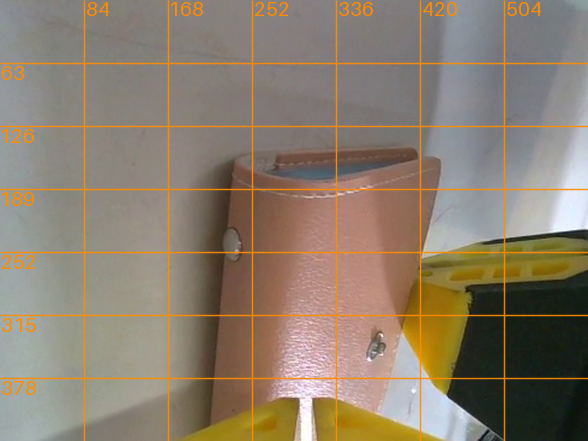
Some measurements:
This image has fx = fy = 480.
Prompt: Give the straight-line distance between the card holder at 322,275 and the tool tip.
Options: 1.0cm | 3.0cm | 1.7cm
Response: 3.0cm

